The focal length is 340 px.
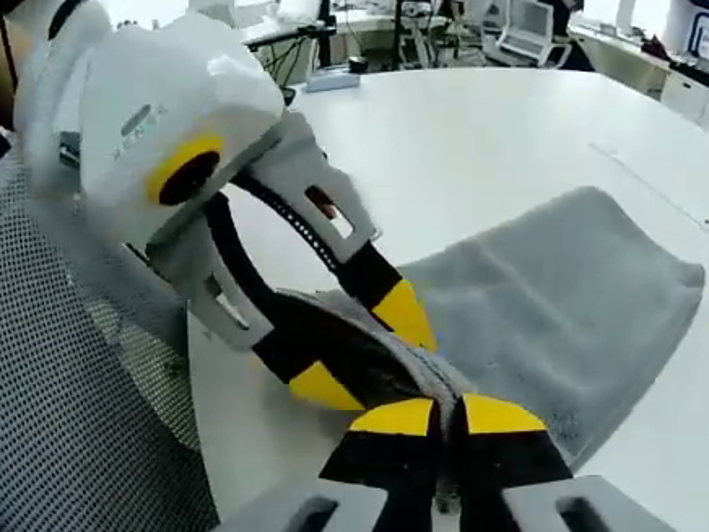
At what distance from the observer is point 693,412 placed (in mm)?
137

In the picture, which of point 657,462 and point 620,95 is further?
point 620,95

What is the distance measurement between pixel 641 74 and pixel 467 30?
6.550ft

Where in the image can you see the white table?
(469,142)

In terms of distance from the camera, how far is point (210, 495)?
16.8 cm

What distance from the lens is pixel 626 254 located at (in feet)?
0.826

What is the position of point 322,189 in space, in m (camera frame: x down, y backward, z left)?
(-0.031, -0.141, 0.014)

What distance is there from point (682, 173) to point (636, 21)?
628.4 centimetres

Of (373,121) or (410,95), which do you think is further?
(410,95)

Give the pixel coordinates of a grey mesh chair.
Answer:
(46,402)

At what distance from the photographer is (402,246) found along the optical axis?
29.3cm

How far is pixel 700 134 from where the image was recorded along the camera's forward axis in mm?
485

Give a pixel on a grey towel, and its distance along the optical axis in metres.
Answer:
[550,301], 0.230 metres

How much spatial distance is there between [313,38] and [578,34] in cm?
308.5

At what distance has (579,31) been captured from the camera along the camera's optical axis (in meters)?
2.253

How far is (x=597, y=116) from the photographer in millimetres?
507

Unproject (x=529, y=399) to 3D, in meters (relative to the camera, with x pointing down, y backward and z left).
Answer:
(0.086, -0.182, -0.104)

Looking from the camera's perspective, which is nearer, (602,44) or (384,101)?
(384,101)

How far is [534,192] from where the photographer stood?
33.3cm

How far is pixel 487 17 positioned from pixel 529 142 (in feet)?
11.444
